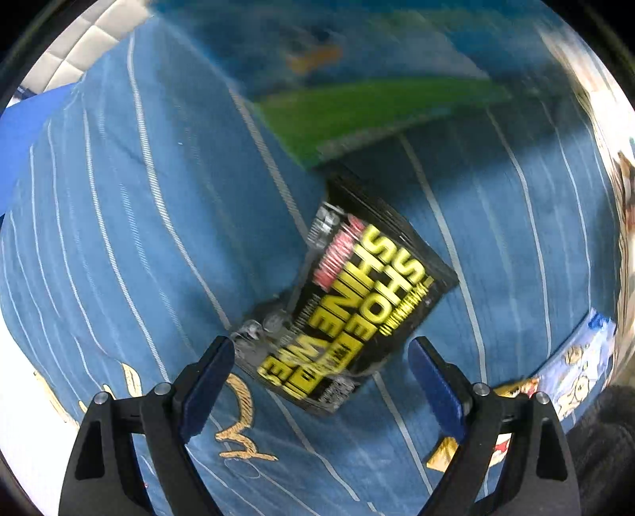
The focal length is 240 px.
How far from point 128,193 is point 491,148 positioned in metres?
0.235

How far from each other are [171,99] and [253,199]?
0.097 m

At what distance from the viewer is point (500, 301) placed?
12.4cm

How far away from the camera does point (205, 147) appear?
118 millimetres

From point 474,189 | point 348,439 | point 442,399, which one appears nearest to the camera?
point 442,399

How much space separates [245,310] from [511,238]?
0.558 ft

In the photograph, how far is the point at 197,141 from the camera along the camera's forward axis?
0.384ft

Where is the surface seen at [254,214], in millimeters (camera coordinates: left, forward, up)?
(35, 125, 30)

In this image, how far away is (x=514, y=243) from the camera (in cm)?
11.6

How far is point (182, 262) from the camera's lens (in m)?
0.131

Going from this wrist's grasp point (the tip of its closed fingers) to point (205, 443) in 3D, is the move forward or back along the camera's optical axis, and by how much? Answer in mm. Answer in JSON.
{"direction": "forward", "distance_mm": 33}

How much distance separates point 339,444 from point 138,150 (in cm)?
25.6

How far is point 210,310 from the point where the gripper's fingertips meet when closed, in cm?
6.8

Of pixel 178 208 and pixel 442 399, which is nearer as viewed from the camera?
pixel 442 399

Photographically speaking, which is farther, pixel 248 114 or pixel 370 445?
pixel 370 445

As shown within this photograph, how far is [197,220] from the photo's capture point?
12.7 cm

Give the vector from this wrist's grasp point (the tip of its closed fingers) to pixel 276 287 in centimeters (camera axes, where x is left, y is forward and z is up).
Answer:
(2.4, 0.2, 2.5)

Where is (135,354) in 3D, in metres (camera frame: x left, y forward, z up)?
(0.147, 0.144, -0.068)

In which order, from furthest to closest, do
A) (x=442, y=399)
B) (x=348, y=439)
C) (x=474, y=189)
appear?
(x=348, y=439), (x=474, y=189), (x=442, y=399)

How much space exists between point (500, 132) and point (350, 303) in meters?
0.145

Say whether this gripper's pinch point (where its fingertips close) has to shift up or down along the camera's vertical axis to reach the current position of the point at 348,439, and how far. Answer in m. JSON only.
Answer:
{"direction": "down", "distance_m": 0.093}

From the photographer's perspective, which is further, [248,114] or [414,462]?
[414,462]

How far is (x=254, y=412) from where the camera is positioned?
15.1 centimetres

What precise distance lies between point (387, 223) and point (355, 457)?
0.178 meters

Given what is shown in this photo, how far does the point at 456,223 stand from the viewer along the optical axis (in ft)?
0.392

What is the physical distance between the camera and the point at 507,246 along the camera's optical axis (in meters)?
0.117

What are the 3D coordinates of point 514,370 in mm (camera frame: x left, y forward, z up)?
(-151, 130, -79)
